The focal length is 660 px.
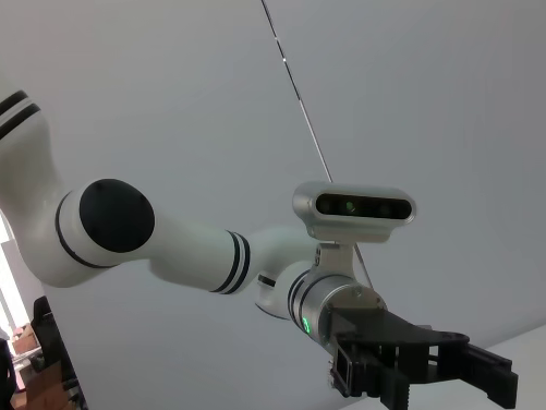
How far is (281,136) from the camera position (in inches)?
35.23

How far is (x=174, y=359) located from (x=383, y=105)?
0.44m

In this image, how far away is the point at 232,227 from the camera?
0.90 meters

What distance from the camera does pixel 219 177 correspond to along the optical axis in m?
0.89

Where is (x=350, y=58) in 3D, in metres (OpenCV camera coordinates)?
(0.105, -0.200, 0.894)

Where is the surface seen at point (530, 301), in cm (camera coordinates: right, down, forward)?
(35.6, 13.4, 90.1)

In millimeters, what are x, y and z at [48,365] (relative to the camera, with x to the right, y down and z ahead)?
(-1432, 1030, 4357)

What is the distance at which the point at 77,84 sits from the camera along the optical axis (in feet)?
2.90

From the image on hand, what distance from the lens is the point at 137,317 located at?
888 mm

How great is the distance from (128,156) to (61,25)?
7.41 inches

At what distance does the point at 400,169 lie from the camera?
2.947 feet

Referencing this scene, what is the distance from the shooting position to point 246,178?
89.5 centimetres

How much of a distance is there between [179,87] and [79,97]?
12.9 centimetres

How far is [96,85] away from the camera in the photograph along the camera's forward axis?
2.902 feet

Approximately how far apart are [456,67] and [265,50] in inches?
10.32

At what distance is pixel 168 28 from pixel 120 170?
7.81 inches

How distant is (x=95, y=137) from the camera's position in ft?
2.90

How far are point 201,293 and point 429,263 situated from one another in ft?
1.03
